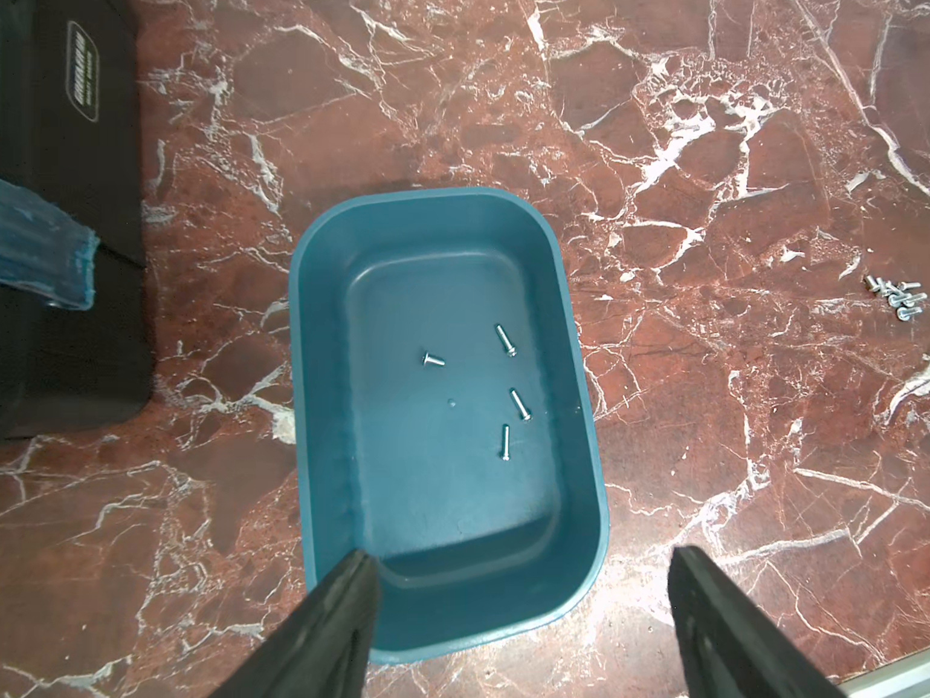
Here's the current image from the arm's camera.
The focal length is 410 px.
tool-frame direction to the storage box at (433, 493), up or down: down
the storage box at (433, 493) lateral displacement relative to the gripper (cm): left 6.1
